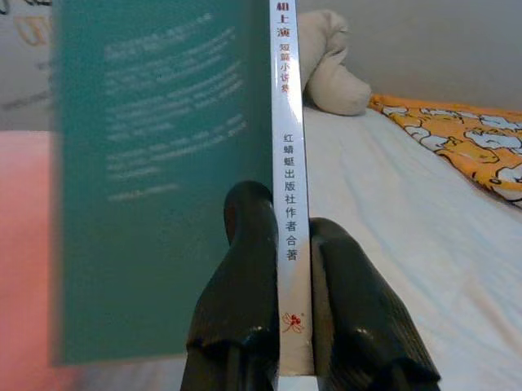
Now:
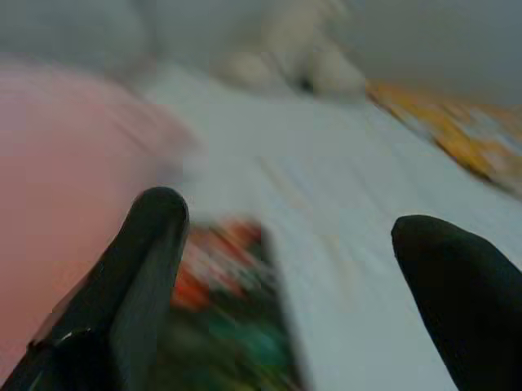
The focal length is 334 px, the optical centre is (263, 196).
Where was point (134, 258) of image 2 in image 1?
on the gripper
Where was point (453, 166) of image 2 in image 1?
[461, 180]
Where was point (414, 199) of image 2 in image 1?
[418, 223]
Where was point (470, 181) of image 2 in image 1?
[477, 196]
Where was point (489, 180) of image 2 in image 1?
[498, 194]
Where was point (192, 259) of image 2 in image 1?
hidden
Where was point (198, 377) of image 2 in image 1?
out of view
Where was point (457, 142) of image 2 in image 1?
[465, 153]
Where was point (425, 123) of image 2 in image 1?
[433, 132]
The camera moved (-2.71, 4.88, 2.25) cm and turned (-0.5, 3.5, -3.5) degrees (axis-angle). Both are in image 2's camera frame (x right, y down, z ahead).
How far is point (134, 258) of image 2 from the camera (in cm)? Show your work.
Match in image 1: it moves with the camera, so can't triangulate
Estimated depth ~ 6.7 cm
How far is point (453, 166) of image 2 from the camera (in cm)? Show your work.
Match in image 1: (461, 180)
Lens distortion: small
Without the rotation = (461, 180) rotated by (0.5, -3.5, 3.5) degrees = (435, 189)
Disparity in y = 189 - 166 = 23 px
Pixels from centre = 189 - 196 = -7 px
Depth = (focal length * move down - pixels from centre * move ahead) / disparity = (334 * 4.88 - (-7) * 2.25) / 23 = (1629.92 - (-15.75)) / 23 = 1645.67 / 23 = 71.6 cm
